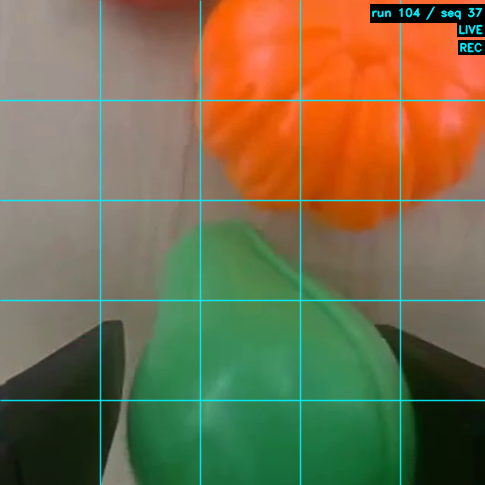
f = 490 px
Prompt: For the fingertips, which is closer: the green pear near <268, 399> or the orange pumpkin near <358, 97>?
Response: the green pear

